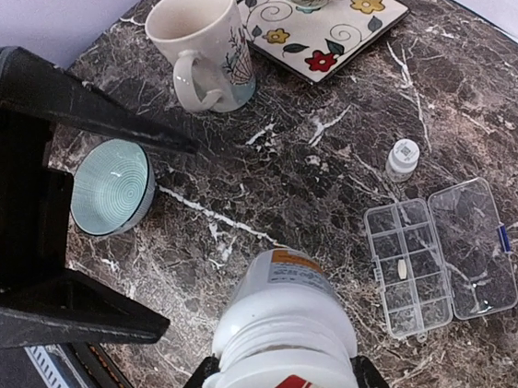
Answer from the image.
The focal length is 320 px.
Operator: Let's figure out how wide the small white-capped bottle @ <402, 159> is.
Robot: 0.028 metres
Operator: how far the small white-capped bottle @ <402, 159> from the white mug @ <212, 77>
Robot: 0.203 metres
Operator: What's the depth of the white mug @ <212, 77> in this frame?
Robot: 0.296 metres
